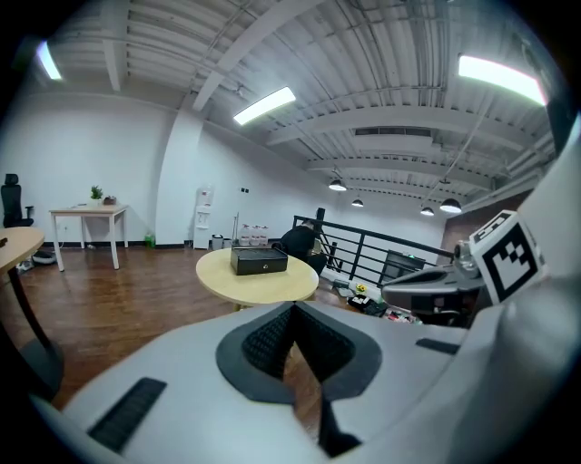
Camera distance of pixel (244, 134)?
262 cm
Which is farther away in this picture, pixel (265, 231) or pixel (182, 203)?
pixel (265, 231)
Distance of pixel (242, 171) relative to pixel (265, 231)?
161 cm
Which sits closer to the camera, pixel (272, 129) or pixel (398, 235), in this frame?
pixel (272, 129)
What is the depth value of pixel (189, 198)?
221 cm
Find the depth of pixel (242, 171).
290 cm
